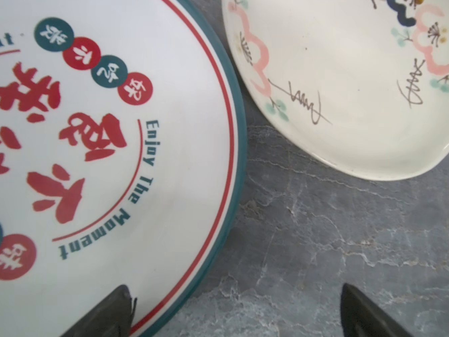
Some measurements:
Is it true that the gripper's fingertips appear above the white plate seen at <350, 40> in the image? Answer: no
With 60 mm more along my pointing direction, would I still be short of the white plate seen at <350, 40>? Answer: yes
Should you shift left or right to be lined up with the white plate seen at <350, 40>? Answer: right
